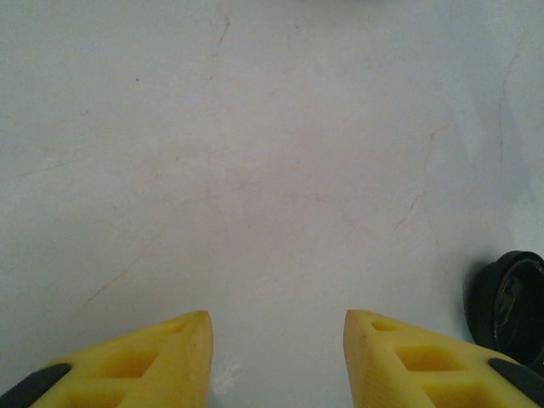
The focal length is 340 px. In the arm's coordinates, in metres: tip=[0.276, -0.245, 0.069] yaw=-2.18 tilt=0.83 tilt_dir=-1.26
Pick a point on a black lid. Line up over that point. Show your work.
Black lid: at (505, 302)
Going straight down, the gripper lands at: (206, 307)
Offset right in the picture ≈ 0.230 m
Offset up in the picture ≈ -0.013 m
Picture right, in the arm's axes = (cos(yaw), sin(yaw)) = (cos(-2.18), sin(-2.18)) = (-0.572, -0.820)
Picture up, in the arm's axes = (-sin(yaw), cos(yaw)) = (0.820, -0.572)
Move = offset right * picture right + offset up * picture up = 0.230 * (-0.572, -0.820) + (-0.013) * (0.820, -0.572) = (-0.142, -0.181) m
New position = tip + move = (0.276, -0.245) + (-0.142, -0.181) = (0.134, -0.426) m
Distance to move = sqrt((-0.142)^2 + (-0.181)^2) = 0.230 m
Lined up already (within 0.02 m)? 0.230 >= 0.02, so no
